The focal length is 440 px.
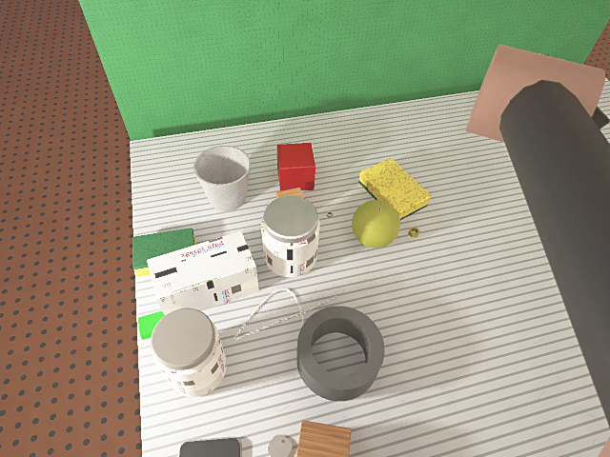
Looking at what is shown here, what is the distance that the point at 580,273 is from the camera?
197mm

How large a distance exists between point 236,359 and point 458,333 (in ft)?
1.02

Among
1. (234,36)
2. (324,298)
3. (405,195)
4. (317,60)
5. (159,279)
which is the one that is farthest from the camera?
(317,60)

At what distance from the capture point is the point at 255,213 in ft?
2.43

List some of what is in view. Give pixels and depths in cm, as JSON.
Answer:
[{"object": "jar", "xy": [189, 351], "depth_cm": 48.4}, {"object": "block", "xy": [149, 324], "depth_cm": 60.0}, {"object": "sponge", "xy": [395, 188], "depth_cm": 74.9}]

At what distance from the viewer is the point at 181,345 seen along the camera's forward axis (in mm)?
489

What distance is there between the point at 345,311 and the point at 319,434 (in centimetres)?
15.8

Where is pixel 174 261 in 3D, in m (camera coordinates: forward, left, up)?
(0.597, 0.176, -0.045)

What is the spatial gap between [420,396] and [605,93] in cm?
84.1

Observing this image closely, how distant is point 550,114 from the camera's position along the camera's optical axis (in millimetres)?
279

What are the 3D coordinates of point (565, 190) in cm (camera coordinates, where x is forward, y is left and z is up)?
(23.0, -13.6, 2.0)

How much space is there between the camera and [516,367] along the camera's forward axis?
59.4cm

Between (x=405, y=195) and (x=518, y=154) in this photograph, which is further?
(x=405, y=195)

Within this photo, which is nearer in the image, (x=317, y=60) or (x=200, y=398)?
(x=200, y=398)

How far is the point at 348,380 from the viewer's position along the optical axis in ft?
1.74

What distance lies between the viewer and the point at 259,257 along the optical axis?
2.260 ft

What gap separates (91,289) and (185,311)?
109.5 centimetres

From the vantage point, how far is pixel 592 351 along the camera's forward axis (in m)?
0.18
